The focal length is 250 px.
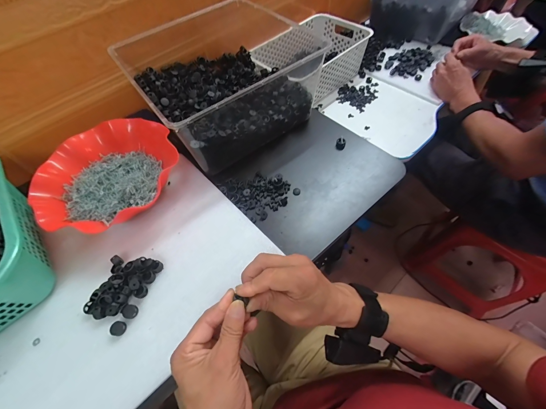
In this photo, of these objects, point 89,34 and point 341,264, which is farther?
point 341,264

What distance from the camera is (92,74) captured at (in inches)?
19.40

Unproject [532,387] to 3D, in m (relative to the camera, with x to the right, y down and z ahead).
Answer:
(0.271, 0.191, 0.259)

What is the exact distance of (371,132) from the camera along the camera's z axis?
0.657 m

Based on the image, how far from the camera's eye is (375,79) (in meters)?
0.762

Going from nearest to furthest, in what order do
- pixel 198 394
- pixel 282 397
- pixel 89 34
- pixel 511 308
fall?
pixel 198 394 < pixel 282 397 < pixel 89 34 < pixel 511 308

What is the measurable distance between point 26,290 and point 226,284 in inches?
10.39

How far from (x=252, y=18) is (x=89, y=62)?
1.376 ft

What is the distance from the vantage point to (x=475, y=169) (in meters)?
0.668

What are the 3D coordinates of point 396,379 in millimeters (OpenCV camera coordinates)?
(191, 270, 383)

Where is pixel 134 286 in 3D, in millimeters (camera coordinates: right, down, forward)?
(-193, 114, 343)

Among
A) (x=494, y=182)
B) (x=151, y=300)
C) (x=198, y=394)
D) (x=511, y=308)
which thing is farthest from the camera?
(x=511, y=308)

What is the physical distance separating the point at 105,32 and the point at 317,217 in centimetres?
51.5

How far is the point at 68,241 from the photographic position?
1.334 ft

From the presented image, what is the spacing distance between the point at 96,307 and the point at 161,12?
0.551 metres

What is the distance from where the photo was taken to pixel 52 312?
34.5 centimetres

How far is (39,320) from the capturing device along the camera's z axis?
0.342 meters

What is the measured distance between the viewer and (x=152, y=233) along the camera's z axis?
0.399m

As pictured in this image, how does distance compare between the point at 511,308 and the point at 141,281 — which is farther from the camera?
the point at 511,308

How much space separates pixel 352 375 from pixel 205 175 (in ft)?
1.318

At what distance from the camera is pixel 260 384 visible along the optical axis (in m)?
0.463

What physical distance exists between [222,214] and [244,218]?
0.037 meters

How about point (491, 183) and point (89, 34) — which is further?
point (491, 183)
